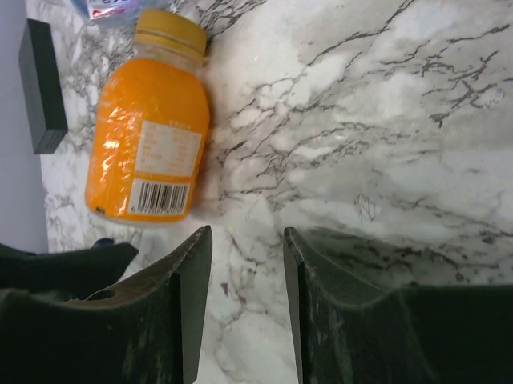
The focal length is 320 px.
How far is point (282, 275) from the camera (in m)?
0.169
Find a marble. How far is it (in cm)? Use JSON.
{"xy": [364, 112], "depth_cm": 12.8}
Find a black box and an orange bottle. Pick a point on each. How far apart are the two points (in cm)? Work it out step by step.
Black box: pixel (36, 58), depth ≈ 41.4 cm
Orange bottle: pixel (154, 116), depth ≈ 16.4 cm
Difference across the image ≈ 28.0 cm
Depth difference = 41.4 - 16.4 = 25.0 cm
Distance = √(difference across the image² + depth difference²) = √(28.0² + 25.0²) = 37.5 cm
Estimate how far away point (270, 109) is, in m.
0.163
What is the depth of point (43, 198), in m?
0.600
